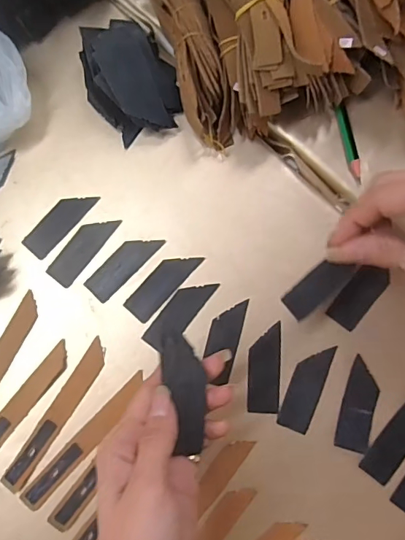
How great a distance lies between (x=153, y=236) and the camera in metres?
0.350

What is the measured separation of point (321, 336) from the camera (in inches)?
13.33

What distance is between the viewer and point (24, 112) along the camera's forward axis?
337mm

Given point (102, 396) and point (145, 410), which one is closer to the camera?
point (145, 410)

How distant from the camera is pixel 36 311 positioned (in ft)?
1.130

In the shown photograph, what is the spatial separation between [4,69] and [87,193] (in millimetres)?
106

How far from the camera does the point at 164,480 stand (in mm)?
234

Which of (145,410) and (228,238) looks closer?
(145,410)

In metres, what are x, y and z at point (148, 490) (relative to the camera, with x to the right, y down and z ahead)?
(-0.027, 0.110, 0.225)

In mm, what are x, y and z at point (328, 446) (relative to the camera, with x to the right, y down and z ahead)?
(88, 124, 326)

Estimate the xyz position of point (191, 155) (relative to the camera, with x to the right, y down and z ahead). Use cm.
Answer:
(-0.9, -8.8, 35.8)

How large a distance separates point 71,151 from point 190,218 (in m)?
0.110

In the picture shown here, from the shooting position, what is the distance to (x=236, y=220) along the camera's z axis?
1.150ft

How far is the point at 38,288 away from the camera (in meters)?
0.346

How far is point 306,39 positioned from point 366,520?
13.00 inches

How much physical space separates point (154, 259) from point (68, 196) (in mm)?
84

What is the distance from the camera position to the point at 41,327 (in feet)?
1.122

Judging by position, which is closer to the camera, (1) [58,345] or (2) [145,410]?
(2) [145,410]

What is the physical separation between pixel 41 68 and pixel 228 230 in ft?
0.657

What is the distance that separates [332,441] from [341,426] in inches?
0.47

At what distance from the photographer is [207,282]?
34.6 centimetres
